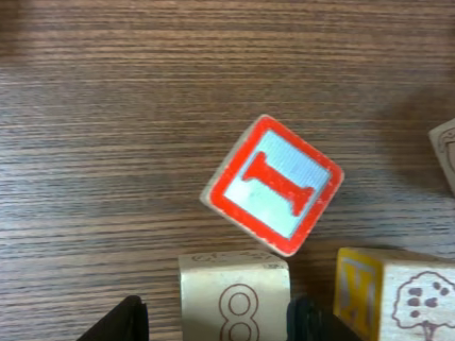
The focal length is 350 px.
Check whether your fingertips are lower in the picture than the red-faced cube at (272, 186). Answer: Yes
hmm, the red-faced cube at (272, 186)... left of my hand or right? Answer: Right
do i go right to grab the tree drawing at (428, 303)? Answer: Yes
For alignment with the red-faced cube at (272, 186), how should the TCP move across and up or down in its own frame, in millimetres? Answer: Right by 14 millimetres, up by 31 millimetres
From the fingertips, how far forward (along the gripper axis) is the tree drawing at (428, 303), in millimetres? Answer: 5 millimetres
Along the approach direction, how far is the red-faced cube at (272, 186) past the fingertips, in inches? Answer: 0.6 inches
